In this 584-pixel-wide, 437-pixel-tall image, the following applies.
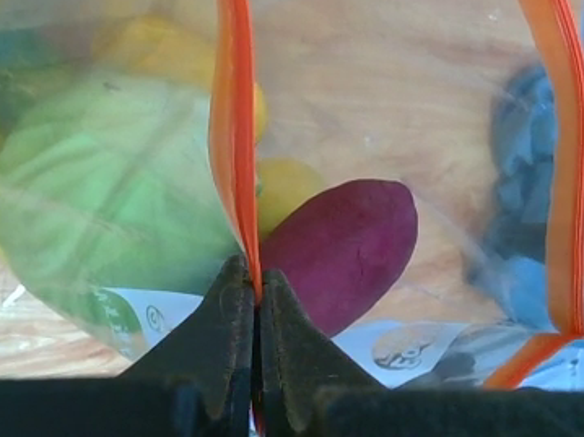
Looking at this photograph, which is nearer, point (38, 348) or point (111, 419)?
point (111, 419)

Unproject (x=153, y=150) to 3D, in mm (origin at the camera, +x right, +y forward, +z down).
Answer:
(-45, 206, -22)

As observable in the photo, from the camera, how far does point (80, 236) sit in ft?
0.687

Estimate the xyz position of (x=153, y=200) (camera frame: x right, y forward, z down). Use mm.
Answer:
(-45, 202, -6)

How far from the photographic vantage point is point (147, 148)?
0.206 meters

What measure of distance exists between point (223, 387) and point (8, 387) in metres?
0.047

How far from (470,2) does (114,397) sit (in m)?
0.497

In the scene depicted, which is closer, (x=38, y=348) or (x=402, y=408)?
(x=402, y=408)

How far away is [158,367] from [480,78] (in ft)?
1.487

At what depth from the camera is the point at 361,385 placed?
0.271ft

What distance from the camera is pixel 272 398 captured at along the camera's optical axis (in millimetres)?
77

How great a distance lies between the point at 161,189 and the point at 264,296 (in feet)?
0.298

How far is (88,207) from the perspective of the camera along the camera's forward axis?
207 millimetres

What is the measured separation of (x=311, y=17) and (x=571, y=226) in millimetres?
264

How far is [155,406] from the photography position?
35 mm

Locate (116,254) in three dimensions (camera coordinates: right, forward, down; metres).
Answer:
(-0.058, 0.206, 0.012)

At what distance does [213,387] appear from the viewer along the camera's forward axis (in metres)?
0.079

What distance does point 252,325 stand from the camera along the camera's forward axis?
0.108 metres

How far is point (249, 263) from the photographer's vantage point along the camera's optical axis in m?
0.136

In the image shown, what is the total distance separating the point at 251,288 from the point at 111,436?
95 mm
